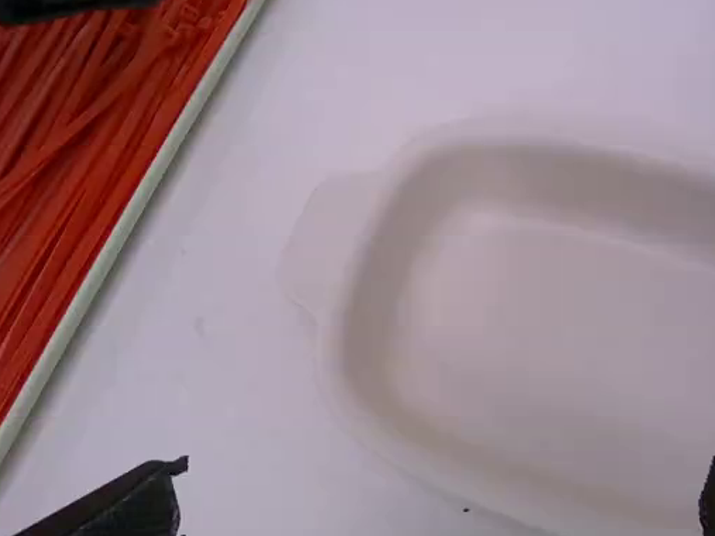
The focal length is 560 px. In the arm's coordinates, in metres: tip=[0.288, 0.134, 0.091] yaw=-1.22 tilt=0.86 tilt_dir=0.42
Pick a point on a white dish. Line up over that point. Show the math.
White dish: at (559, 319)
Spot straight below the gripper: (470, 505)
Gap right in the image ≈ 0.038 m
Gap up in the image ≈ 0.075 m
Image right, in the arm's axes = (cos(yaw), sin(yaw)) = (cos(-1.22), sin(-1.22)) = (0.344, -0.939)
Image up, in the arm's axes = (-sin(yaw), cos(yaw)) = (0.939, 0.344)
Move = gap right × image right + gap up × image up = 0.038 × (0.344, -0.939) + 0.075 × (0.939, 0.344) = (0.083, -0.010) m
New position = tip + move = (0.288, 0.134) + (0.083, -0.010) = (0.371, 0.124) m
Distance to move = √(0.083² + (-0.010)²) = 0.084 m
Lined up to begin with (within 0.02 m)? 0.084 ≥ 0.02, so no
